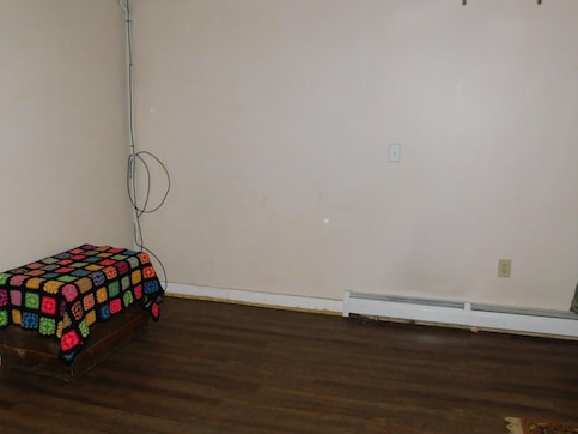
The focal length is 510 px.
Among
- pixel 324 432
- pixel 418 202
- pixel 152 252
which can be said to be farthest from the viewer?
pixel 152 252

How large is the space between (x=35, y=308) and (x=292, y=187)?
181cm

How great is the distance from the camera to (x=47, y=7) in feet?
10.0

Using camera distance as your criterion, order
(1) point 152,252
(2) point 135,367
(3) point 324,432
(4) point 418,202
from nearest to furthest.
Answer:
(3) point 324,432, (2) point 135,367, (4) point 418,202, (1) point 152,252

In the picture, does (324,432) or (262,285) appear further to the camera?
(262,285)

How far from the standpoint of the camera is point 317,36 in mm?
3436

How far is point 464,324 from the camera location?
3372 millimetres

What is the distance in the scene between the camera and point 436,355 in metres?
3.05

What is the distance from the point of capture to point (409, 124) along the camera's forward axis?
3366 mm

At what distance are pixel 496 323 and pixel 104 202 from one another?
2820 mm

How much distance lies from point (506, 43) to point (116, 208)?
2.89 m

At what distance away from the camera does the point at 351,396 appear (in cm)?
261

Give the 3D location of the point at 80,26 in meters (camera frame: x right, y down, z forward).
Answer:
(-1.35, -1.23, 3.34)

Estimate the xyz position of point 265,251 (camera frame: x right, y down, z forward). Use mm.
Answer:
(-178, 254, 3797)

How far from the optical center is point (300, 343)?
3.22 metres

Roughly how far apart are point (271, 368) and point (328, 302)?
0.93 m

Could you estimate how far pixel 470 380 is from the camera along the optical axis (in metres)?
2.75

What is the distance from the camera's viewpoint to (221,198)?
3.83 metres

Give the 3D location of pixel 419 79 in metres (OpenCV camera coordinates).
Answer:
(0.84, -0.88, 3.30)

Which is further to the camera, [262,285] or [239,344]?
[262,285]

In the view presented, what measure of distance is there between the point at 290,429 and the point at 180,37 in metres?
2.76

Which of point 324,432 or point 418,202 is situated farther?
point 418,202

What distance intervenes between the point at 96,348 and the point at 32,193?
0.99m
